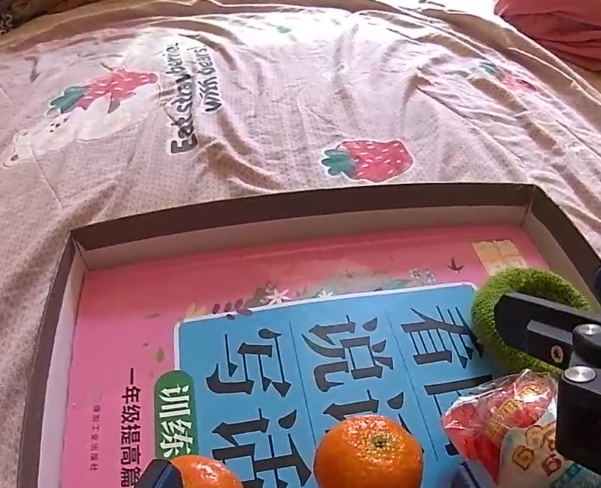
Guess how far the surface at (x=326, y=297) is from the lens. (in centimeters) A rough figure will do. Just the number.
24

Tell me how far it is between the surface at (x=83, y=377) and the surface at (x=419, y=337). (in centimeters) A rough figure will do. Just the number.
17

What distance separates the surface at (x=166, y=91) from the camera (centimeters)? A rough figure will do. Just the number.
42

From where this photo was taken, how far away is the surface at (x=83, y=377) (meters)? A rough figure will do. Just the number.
0.20

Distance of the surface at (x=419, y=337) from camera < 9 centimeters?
no

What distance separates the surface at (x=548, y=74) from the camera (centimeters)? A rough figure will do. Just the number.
50

